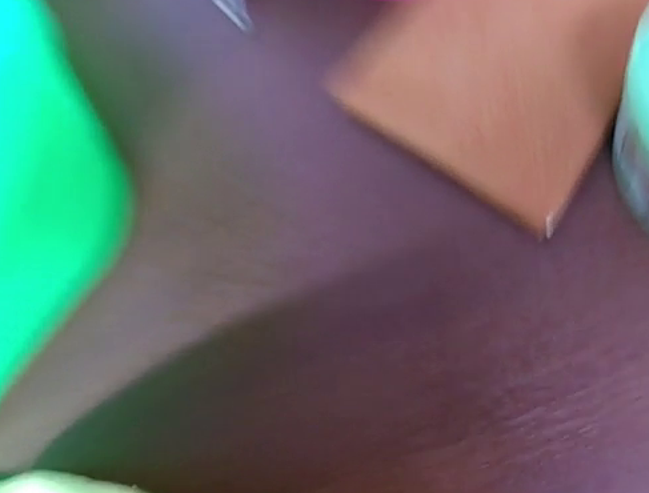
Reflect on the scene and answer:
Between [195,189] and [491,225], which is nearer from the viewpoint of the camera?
[491,225]

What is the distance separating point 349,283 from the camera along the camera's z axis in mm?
192

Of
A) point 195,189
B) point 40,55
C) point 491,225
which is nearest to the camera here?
point 40,55

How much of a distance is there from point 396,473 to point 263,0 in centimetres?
20.1

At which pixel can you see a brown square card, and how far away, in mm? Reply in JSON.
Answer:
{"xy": [529, 57], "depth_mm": 177}

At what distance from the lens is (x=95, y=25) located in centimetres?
26.9

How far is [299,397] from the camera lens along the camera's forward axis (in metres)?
0.19

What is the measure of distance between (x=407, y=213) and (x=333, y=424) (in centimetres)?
7.5

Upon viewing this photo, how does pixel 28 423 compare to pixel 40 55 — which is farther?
pixel 28 423

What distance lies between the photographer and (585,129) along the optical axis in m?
0.17

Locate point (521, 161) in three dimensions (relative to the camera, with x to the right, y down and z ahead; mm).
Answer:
(64, -29, 175)

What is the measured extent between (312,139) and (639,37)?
0.12m

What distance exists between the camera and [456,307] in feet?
0.59

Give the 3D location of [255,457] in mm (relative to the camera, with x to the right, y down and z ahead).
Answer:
(-26, 74, 190)

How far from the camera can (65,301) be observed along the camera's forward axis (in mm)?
223

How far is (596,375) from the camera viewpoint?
159 millimetres

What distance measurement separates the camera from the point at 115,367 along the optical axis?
0.22m

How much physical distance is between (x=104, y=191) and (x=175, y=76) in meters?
0.06
